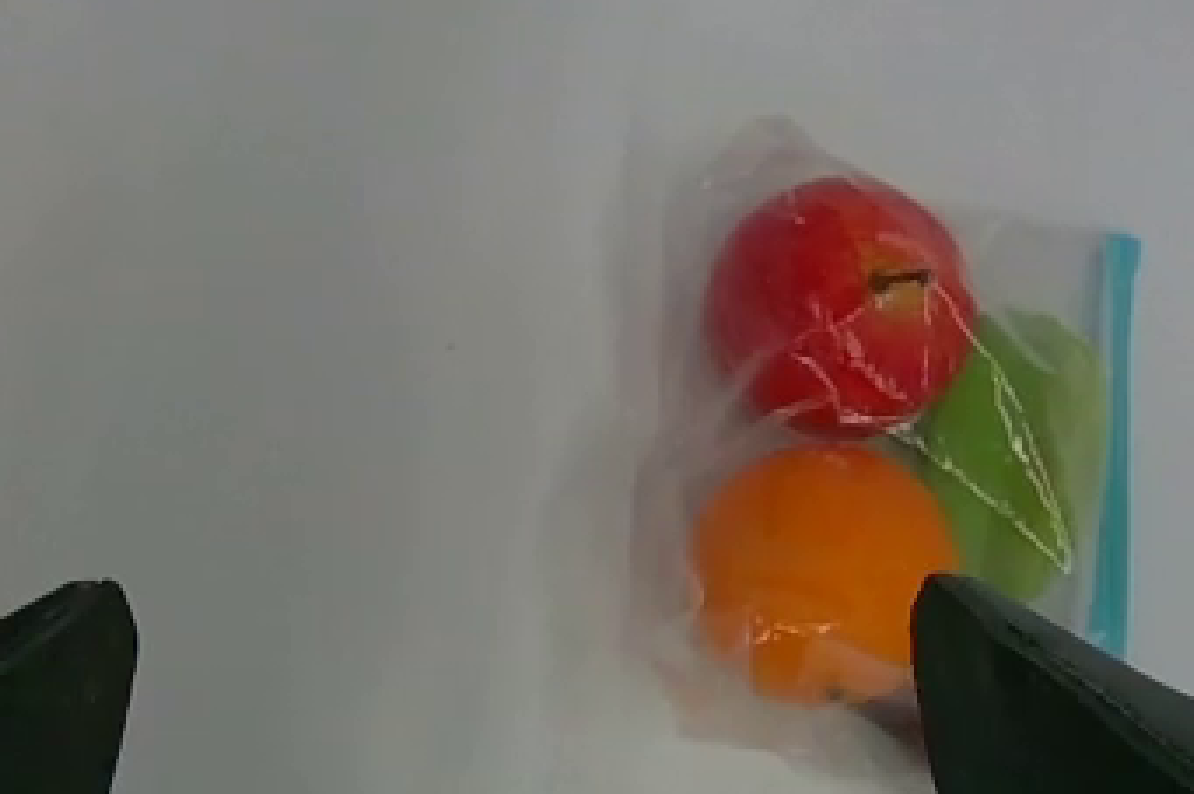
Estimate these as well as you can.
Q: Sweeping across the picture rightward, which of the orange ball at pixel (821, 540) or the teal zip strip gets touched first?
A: The orange ball.
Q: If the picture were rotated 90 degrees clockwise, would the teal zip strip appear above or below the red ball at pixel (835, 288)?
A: Below.
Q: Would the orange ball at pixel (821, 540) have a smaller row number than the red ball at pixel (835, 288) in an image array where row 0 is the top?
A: No.
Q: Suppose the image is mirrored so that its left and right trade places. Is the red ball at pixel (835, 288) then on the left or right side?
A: Left.
